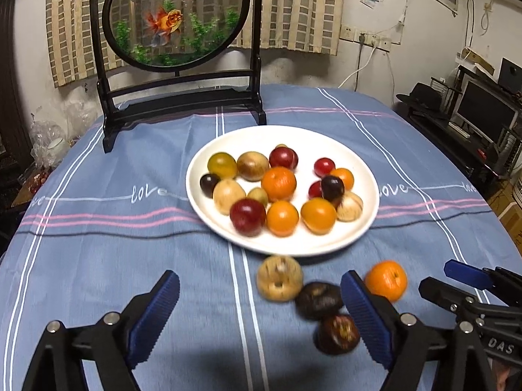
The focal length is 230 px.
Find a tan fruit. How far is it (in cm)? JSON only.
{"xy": [280, 278], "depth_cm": 19.1}
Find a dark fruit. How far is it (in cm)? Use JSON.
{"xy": [318, 300], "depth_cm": 17.7}
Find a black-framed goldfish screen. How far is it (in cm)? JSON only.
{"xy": [177, 23], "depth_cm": 32.0}
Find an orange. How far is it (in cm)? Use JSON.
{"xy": [386, 280], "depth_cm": 18.6}
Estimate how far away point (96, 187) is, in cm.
30.8
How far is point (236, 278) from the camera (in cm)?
22.0
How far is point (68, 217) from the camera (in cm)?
25.4
